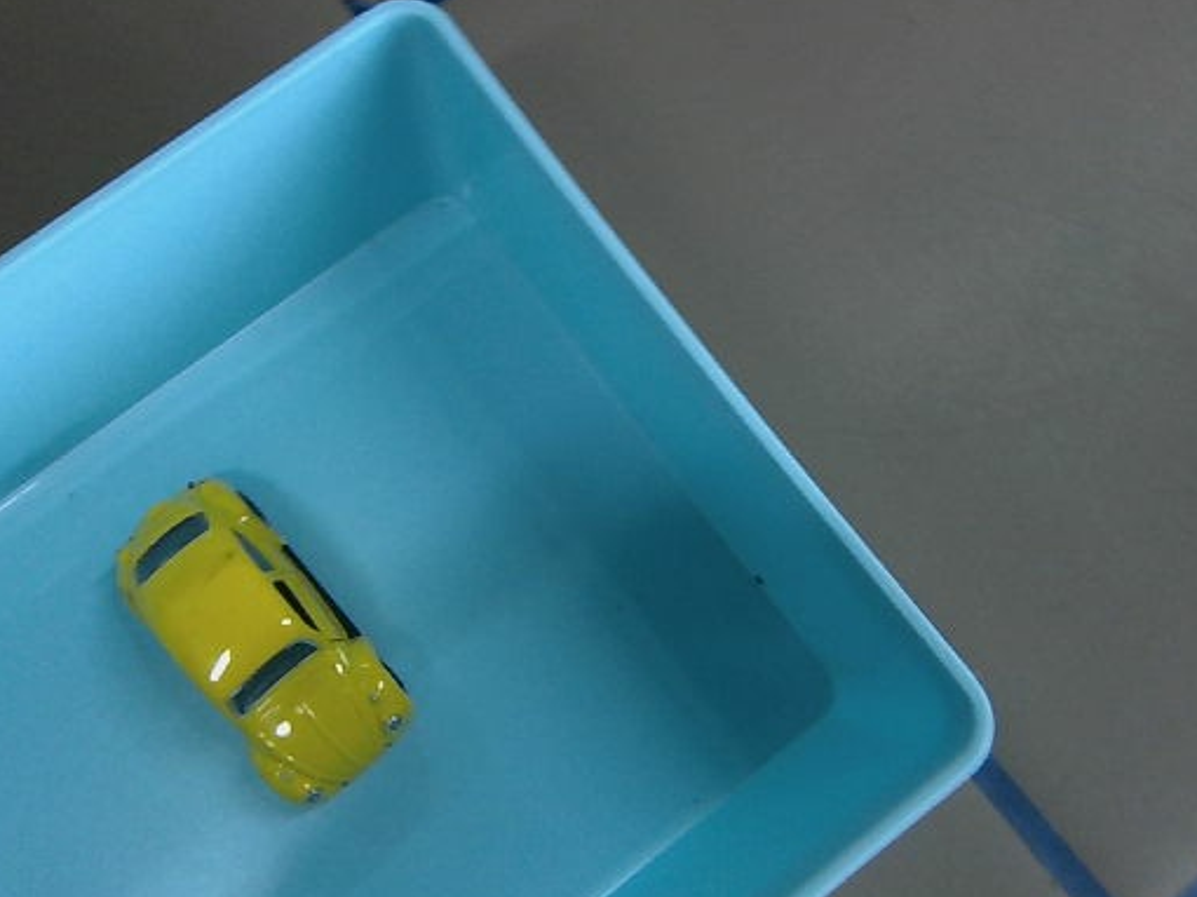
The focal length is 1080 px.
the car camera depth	33 cm
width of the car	5 cm
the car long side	11 cm
